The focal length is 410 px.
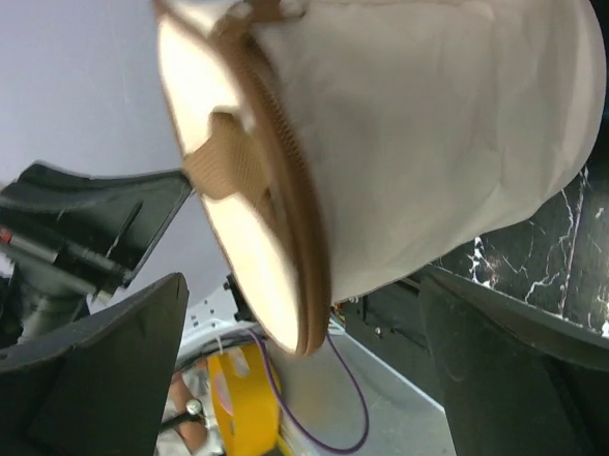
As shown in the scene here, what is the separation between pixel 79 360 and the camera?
79mm

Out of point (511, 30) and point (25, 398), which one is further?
point (511, 30)

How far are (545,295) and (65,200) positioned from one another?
1.207 ft

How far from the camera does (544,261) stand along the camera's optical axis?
32.1 cm

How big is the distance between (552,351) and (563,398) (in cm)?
1.2

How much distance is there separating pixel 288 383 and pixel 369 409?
1.020 feet

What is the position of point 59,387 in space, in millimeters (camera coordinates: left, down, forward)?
(45, 29, 73)

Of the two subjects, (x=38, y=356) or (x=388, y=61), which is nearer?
(x=38, y=356)

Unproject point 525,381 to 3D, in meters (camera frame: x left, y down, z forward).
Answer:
(-0.043, 0.030, 0.077)

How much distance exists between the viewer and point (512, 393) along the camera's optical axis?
83mm

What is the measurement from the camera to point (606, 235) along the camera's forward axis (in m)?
0.278

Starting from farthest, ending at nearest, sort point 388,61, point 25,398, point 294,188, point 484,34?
point 484,34 → point 388,61 → point 294,188 → point 25,398

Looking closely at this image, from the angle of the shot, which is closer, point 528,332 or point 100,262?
point 528,332

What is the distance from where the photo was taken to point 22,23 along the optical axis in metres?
0.613

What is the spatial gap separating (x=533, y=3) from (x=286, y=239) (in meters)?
0.165

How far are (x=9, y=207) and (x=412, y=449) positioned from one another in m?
0.519

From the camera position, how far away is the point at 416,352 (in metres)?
0.474

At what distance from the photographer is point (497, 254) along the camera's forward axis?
0.358 meters

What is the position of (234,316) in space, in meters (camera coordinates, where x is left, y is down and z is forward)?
(0.094, 0.120, 0.547)

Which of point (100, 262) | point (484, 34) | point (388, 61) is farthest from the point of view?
point (100, 262)

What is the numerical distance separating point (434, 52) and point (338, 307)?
490mm

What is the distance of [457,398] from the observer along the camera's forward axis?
11.3cm

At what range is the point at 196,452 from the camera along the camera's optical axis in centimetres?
157.9
